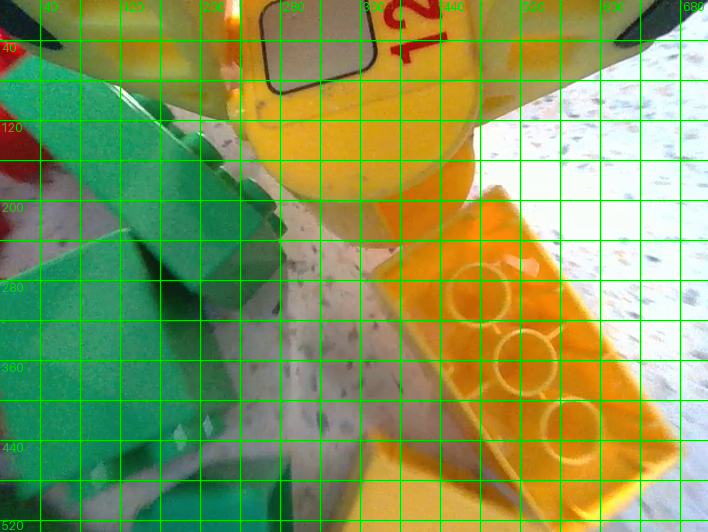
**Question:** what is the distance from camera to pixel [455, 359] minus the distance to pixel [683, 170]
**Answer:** -3.0 centimeters.

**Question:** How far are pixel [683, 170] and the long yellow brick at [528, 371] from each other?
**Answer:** 7.7 centimeters.

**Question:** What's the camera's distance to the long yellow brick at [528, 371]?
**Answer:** 9.1 centimeters.

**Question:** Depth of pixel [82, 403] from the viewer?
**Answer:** 7.8 centimeters.

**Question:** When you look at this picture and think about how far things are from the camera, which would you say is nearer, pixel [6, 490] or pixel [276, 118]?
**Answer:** Pixel [276, 118].

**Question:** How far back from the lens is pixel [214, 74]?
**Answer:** 7.0 centimeters.

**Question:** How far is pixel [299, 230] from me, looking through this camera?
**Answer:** 11.8 centimeters.

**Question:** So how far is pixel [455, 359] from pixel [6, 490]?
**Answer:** 10.4 centimeters.

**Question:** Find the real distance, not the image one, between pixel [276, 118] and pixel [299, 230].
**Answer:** 4.9 centimeters.

